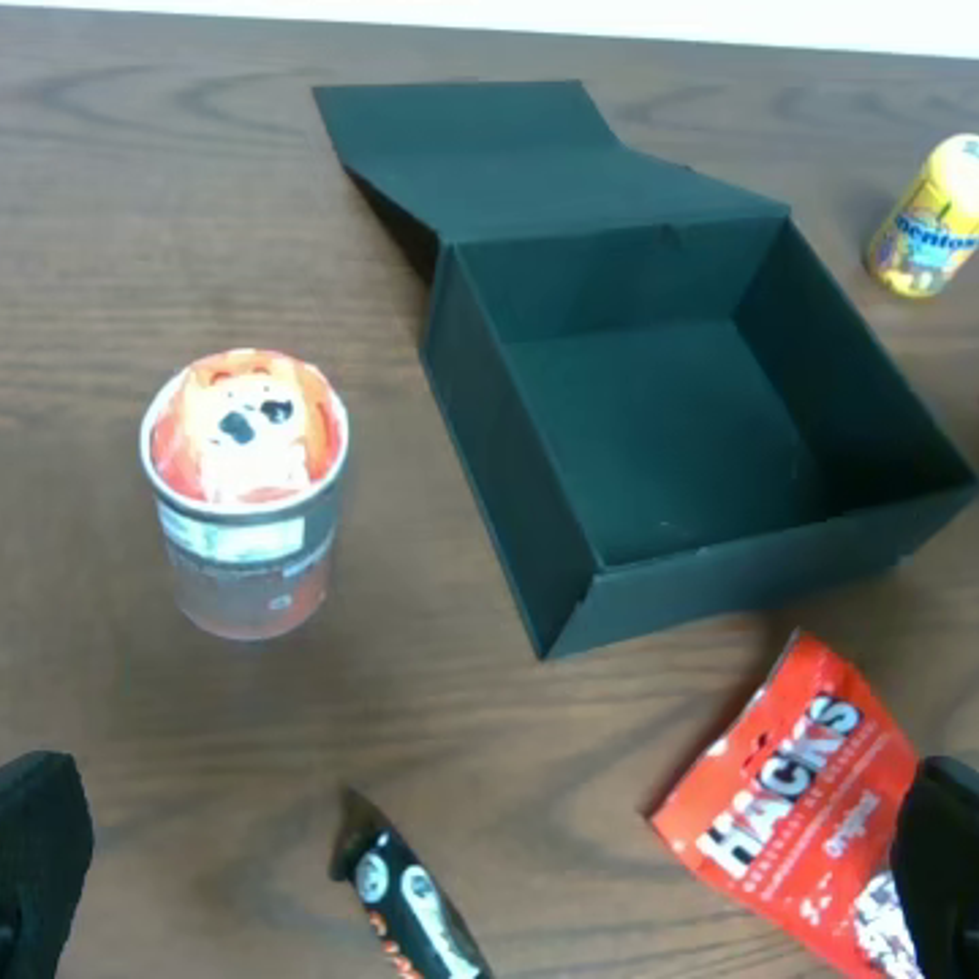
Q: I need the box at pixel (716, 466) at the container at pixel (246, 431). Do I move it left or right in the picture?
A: Left.
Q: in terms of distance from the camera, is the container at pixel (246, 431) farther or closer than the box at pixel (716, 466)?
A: Closer.
